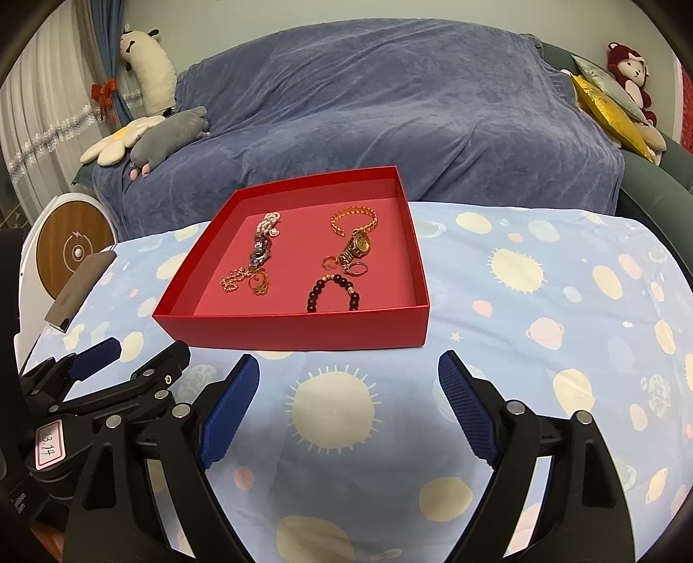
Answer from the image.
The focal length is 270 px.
Operator: quick q: point (383, 393) farther from cam than point (478, 103)? Return a boolean.
Robot: false
Operator: In the actual world, point (478, 103) is how far from point (250, 482) in m?
Robot: 1.163
Operator: Please estimate how far point (549, 327) lies from point (383, 393). (Unit: m)
Robot: 0.162
Operator: Could you estimate how far point (250, 482) is from the camera in m?
Robot: 0.138
Operator: Pick the farther one: point (392, 95) or point (549, 327).
Robot: point (392, 95)
Operator: I'd like the distance from the camera to point (189, 329). (Unit: m)
Robot: 0.204
Operator: What distance is point (403, 507) from the camera at in m?
Robot: 0.119
Operator: From point (392, 95), how far is point (403, 507) in m?
Robot: 1.140
